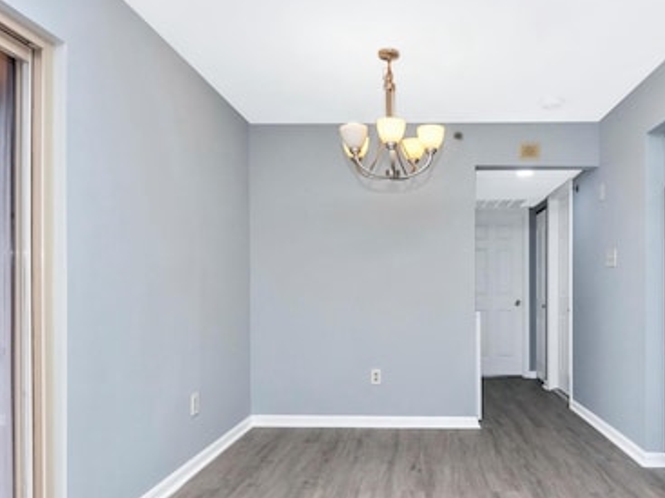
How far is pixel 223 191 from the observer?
413cm

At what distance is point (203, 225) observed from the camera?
374 centimetres

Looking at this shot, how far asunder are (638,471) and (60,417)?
10.6 ft

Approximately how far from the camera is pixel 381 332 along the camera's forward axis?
451 centimetres

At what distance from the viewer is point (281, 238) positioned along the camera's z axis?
4681 millimetres

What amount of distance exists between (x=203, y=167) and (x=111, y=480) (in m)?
2.01

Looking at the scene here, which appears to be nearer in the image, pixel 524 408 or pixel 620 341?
pixel 620 341

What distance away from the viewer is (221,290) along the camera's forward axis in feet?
13.2

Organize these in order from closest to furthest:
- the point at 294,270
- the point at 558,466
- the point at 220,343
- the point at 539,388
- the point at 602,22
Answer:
1. the point at 602,22
2. the point at 558,466
3. the point at 220,343
4. the point at 294,270
5. the point at 539,388

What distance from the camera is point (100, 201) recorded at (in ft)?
8.45

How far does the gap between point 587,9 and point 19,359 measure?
9.76 feet

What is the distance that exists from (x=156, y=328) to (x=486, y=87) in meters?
2.59

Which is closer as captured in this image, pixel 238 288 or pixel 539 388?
pixel 238 288

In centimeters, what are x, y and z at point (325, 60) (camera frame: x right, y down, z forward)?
(-2, -111, 340)

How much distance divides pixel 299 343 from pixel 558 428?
2269 millimetres

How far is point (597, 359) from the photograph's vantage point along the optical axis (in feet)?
13.9

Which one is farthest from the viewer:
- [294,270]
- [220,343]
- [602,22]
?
[294,270]

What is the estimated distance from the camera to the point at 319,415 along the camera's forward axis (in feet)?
14.8

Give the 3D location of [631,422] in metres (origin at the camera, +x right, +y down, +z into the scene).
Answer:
(2.09, 1.21, 3.53)

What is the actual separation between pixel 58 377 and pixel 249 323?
2.36m

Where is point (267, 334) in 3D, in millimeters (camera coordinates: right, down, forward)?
(-530, 727, 4630)

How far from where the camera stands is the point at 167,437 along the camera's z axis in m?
3.11
